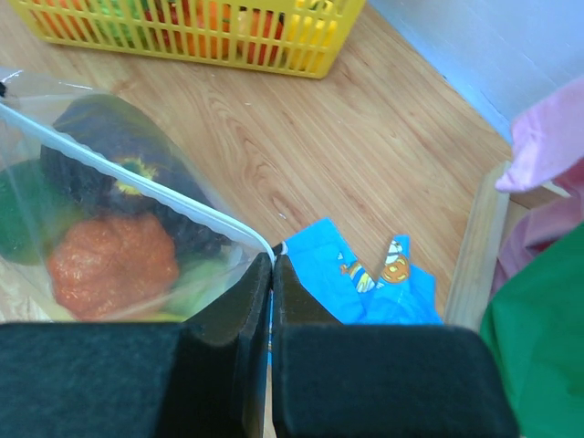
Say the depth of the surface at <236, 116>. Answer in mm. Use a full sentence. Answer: Measured from the camera, the surface at <236, 116> is 461 millimeters away.
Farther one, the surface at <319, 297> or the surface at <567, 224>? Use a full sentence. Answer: Of the surface at <319, 297> and the surface at <567, 224>, the one sitting further away is the surface at <319, 297>.
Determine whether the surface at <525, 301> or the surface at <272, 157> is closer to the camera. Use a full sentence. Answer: In the comparison between the surface at <525, 301> and the surface at <272, 157>, the closer to the camera is the surface at <525, 301>.
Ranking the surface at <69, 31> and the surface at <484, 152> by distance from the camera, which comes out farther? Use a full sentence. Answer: Of the two, the surface at <69, 31> and the surface at <484, 152>, the farther is the surface at <484, 152>.
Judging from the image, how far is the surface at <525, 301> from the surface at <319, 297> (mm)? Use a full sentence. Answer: Measured point to point, the surface at <525, 301> and the surface at <319, 297> are 186 millimeters apart.
